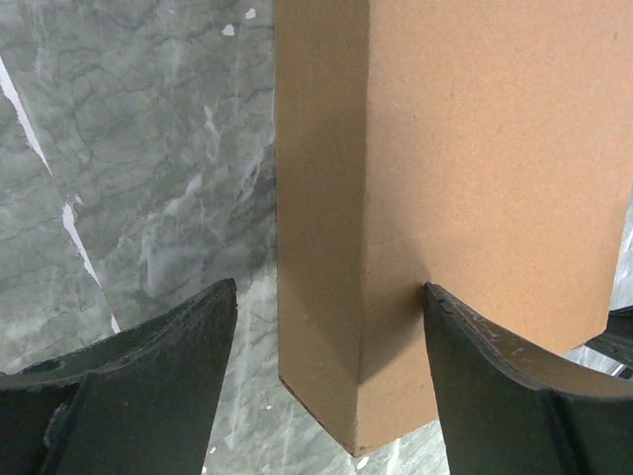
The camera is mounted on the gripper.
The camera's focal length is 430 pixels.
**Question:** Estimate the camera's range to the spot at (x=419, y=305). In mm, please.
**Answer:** 147 mm

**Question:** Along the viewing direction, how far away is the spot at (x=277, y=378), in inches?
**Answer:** 7.7 in

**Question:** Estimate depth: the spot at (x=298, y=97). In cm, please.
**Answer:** 15.2 cm

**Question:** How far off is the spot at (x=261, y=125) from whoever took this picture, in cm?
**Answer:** 16.8 cm

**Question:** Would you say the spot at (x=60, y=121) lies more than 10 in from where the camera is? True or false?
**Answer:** False

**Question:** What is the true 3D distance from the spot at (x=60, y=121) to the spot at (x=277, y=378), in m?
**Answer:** 0.132 m

